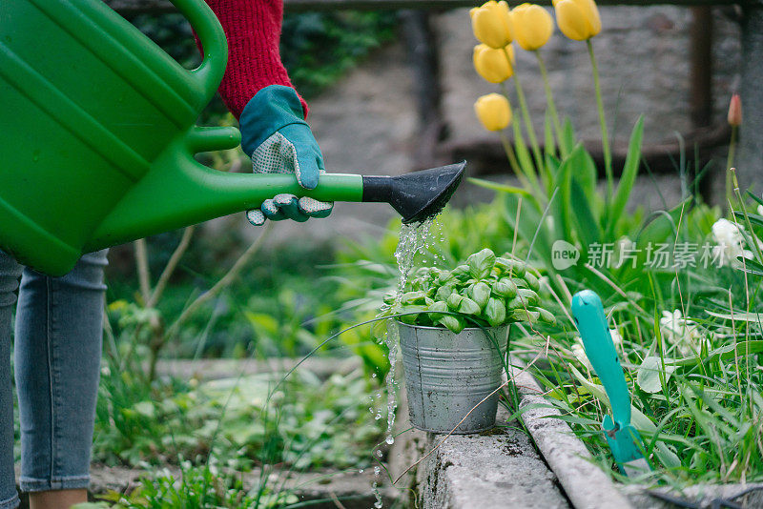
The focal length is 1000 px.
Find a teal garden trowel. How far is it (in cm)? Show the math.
Position in the image: (610, 381)
Edges: (584, 290), (635, 475)
Span in pixels = √((635 - 584)² + (475 - 290)²) = 192 px
Physical span ≈ 20.1 cm
Distance from the camera = focal length × physical span / span in pixels = 1000 × 20.1 / 192 = 104.7 cm
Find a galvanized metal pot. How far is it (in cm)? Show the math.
Position in the image: (452, 376)
Edges: (440, 327), (465, 433)
Span in pixels = √((465 - 440)² + (433 - 327)²) = 109 px
Physical span ≈ 13.2 cm
Distance from the camera = focal length × physical span / span in pixels = 1000 × 13.2 / 109 = 121.1 cm
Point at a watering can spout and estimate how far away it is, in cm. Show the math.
Position in the image: (242, 191)
Edges: (102, 222), (460, 179)
Span in pixels = √((460 - 102)² + (222 - 179)²) = 361 px
Physical span ≈ 40.7 cm
Distance from the camera = focal length × physical span / span in pixels = 1000 × 40.7 / 361 = 112.7 cm
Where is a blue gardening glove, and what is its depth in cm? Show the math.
Position in the image: (282, 152)
Edges: (267, 87), (298, 220)
Span in pixels = √((298 - 267)² + (220 - 87)²) = 137 px
Physical span ≈ 16.4 cm
Distance from the camera = focal length × physical span / span in pixels = 1000 × 16.4 / 137 = 119.7 cm
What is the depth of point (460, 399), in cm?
120.6
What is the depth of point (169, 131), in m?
1.084
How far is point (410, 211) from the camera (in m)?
1.151
